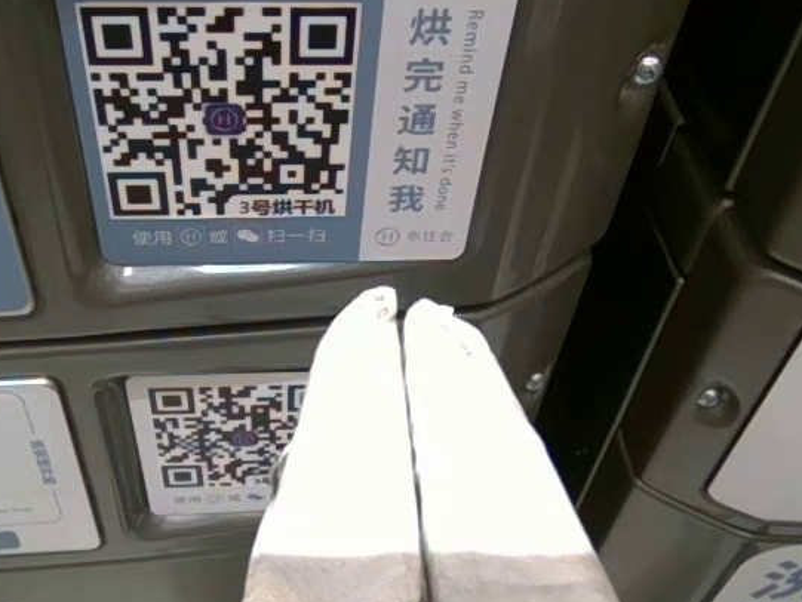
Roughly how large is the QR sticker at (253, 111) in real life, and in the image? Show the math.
Physical size ≈ 6.1 cm
Opposite edges: (94, 111), (353, 111)
Size in the image = 353 − 94 = 259 px
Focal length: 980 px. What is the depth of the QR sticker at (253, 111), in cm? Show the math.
Depth = focal length × physical size / size in the image = 980 × 6.1 / 259 = 23.1 cm
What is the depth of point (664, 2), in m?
0.239
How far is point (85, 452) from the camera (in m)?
0.324
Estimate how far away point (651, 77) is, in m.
0.258
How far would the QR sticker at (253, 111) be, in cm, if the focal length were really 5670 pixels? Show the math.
Depth = focal length × physical size / size in the image = 5670 × 6.1 / 259 = 133.5 cm
